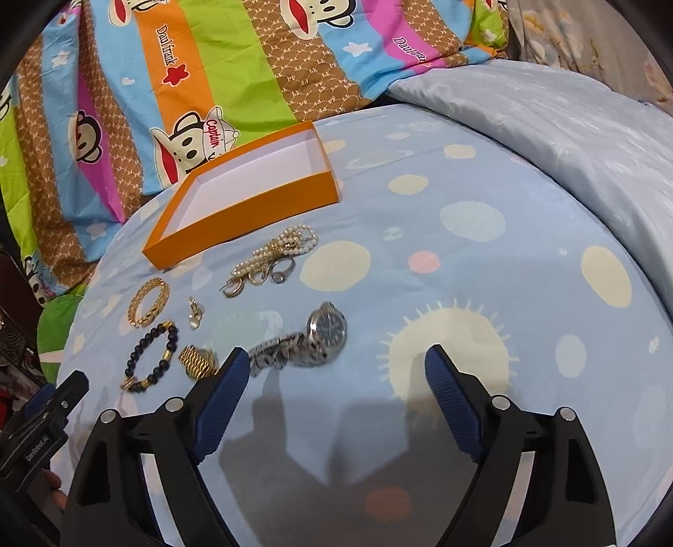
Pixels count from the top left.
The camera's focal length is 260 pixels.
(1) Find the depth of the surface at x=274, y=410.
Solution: 12.3 cm
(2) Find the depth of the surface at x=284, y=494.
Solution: 9.3 cm
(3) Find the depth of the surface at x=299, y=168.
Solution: 28.8 cm
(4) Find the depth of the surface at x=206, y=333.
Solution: 16.7 cm
